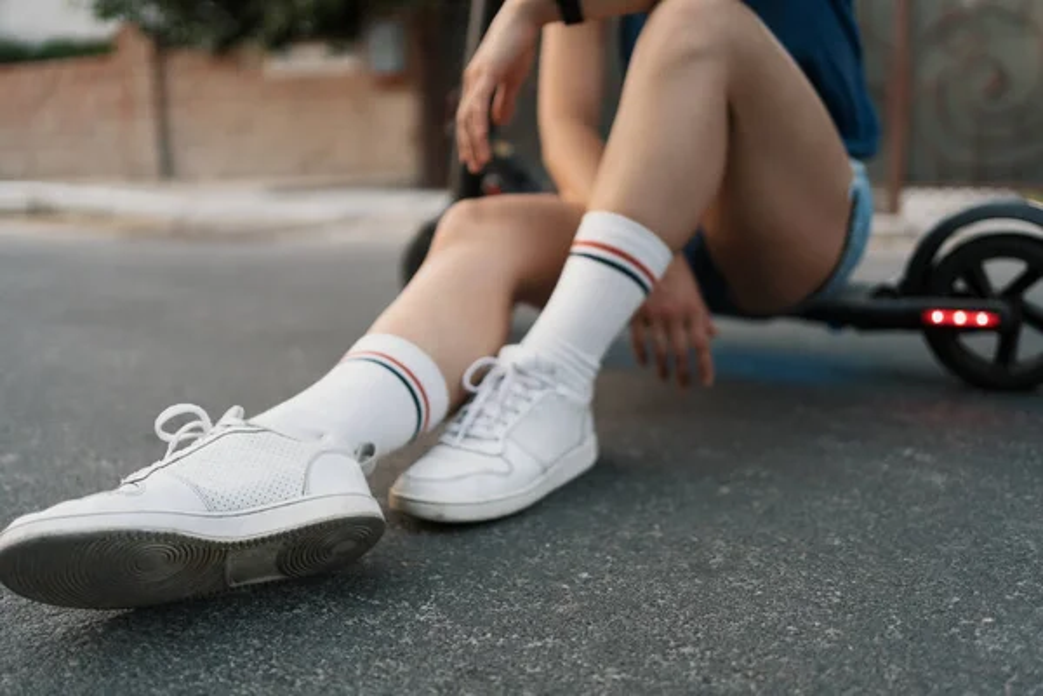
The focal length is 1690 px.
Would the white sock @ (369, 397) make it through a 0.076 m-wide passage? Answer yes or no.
No
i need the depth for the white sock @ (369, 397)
Estimated at 1.41 m.
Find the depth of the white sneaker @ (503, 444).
About 1.46 m from the camera.
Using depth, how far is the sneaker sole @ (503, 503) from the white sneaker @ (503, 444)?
Estimated: 0.05 m.
